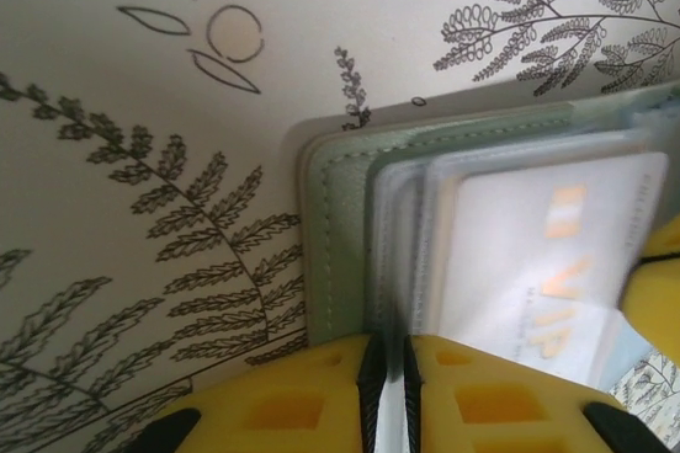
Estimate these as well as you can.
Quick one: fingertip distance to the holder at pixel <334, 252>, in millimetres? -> 27 mm
